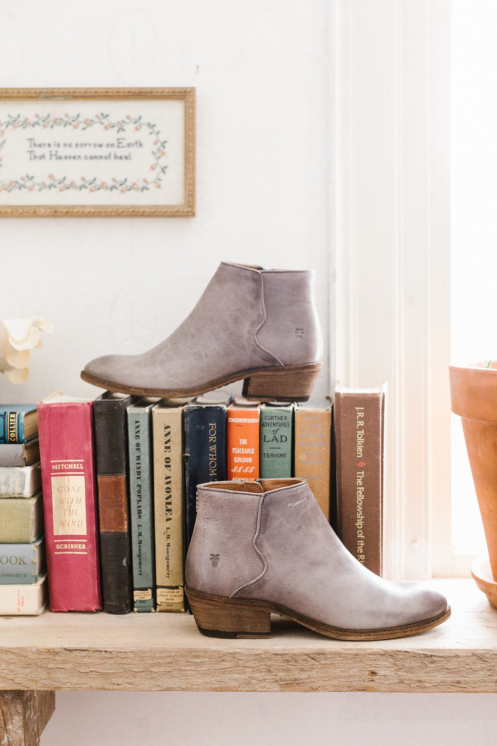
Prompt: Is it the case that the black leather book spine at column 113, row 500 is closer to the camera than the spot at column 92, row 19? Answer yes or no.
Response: Yes.

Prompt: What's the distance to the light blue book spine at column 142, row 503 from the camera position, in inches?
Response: 31.3in.

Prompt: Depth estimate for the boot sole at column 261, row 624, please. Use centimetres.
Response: 72.9cm.

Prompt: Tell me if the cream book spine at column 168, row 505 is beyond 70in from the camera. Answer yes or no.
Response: No.

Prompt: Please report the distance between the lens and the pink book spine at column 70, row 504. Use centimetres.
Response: 79.0cm.

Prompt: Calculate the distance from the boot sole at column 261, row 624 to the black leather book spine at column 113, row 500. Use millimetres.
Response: 195mm.

